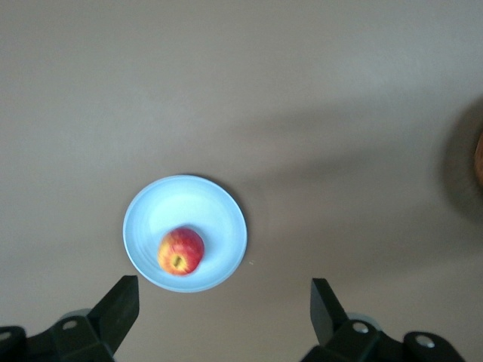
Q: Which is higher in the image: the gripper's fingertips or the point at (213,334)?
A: the gripper's fingertips
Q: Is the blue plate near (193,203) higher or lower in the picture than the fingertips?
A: higher
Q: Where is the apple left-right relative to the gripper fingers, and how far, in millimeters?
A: left 83 mm
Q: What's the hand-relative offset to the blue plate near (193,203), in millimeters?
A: left 73 mm / up 3 mm / forward 320 mm
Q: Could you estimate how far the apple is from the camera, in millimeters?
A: 438 mm
